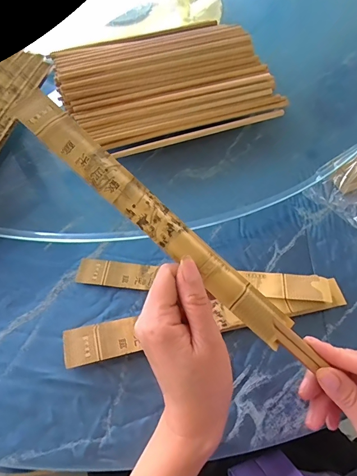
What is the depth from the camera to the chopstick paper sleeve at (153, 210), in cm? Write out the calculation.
Edge pixels: (23, 99), (275, 328)
Physical span across the view ≈ 25.2 cm
Span in the image = √((275 - 23)² + (328 - 99)²) = 341 px
Focal length ≈ 350 px
Distance from the camera = focal length · physical span / span in the image = 350 · 25.2 / 341 = 25.9 cm
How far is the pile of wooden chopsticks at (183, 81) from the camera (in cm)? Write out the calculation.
Edge pixels: (64, 108), (260, 60)
Physical span across the view ≈ 26.9 cm
Span in the image = √((260 - 64)² + (108 - 60)²) = 202 px
Distance from the camera = focal length · physical span / span in the image = 350 · 26.9 / 202 = 46.6 cm
